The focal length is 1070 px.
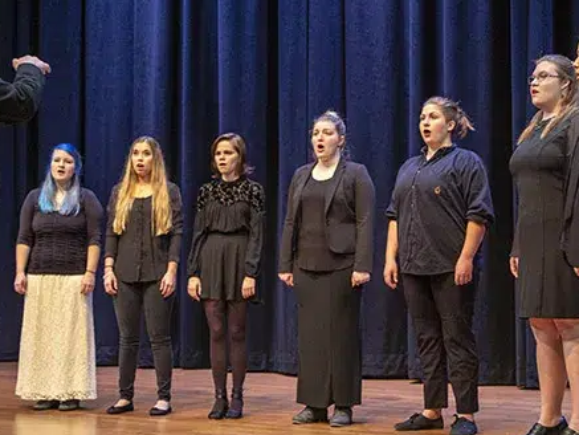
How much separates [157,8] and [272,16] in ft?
2.69

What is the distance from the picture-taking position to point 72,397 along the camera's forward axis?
5255 mm

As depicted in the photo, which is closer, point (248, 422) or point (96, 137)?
point (248, 422)

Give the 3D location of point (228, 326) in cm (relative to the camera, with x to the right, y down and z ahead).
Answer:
(-29, 52, 513)

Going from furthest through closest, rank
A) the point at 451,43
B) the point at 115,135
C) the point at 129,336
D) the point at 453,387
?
the point at 115,135 > the point at 451,43 > the point at 129,336 > the point at 453,387

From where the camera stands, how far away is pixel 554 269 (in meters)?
3.72

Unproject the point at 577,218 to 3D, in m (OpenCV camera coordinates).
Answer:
(0.90, 0.00, 3.35)

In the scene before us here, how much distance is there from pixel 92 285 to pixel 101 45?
9.43 feet

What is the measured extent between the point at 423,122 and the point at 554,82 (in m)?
0.72

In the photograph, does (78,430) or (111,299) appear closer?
(78,430)

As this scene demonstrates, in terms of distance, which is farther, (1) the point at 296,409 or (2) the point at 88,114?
(2) the point at 88,114

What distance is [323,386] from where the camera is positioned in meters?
4.71

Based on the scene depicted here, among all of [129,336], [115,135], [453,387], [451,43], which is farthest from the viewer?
[115,135]

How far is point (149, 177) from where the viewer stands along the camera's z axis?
5.27 metres

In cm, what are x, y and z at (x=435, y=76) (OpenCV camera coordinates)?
(90, -87, 658)

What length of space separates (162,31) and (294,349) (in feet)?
7.84

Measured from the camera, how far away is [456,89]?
6346 mm

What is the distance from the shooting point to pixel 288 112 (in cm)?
696

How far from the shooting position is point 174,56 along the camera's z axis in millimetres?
7461

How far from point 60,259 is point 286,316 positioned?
183 cm

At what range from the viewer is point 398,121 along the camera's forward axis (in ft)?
21.8

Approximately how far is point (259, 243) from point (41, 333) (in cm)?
128

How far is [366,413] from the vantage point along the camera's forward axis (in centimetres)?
503
